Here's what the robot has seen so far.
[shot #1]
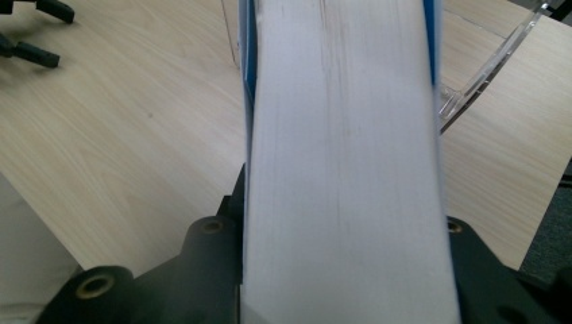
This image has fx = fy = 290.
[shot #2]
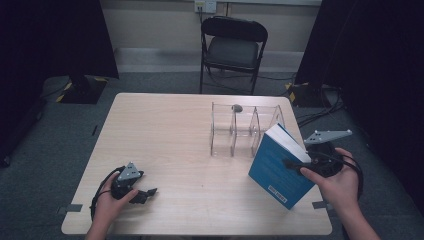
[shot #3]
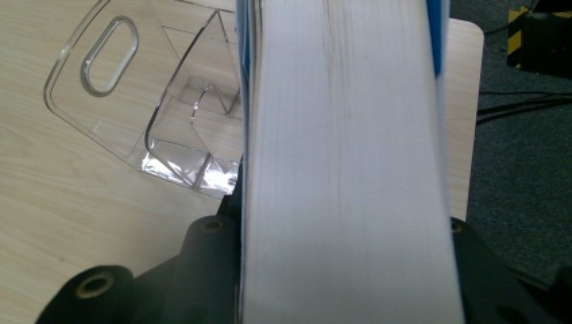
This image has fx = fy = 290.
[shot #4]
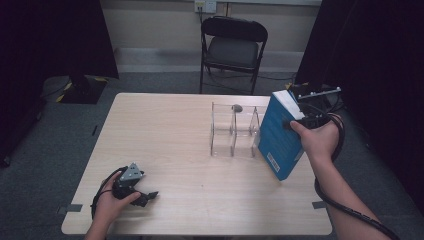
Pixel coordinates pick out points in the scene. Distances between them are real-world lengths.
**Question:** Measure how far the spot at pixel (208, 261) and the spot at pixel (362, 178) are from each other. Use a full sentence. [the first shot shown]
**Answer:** The direct distance between the spot at pixel (208, 261) and the spot at pixel (362, 178) works out to 40 millimetres.

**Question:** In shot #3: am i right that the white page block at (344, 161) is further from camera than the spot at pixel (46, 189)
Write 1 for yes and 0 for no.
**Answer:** 0

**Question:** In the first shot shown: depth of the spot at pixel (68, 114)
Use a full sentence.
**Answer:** The spot at pixel (68, 114) appears at a camera distance of 348 millimetres.

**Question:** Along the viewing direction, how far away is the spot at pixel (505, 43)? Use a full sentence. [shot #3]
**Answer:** The distance between the camera and the spot at pixel (505, 43) comes out to 1268 millimetres.

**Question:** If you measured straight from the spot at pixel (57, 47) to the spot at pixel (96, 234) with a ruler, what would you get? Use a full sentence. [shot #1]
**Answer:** Measured in 3D, the distance from the spot at pixel (57, 47) to the spot at pixel (96, 234) is 276 millimetres.

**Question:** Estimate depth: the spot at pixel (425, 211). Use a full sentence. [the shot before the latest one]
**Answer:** Looking through the camera, the spot at pixel (425, 211) is about 66 millimetres away.

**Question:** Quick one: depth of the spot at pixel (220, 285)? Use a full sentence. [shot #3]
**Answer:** The spot at pixel (220, 285) appears at a camera distance of 60 millimetres.

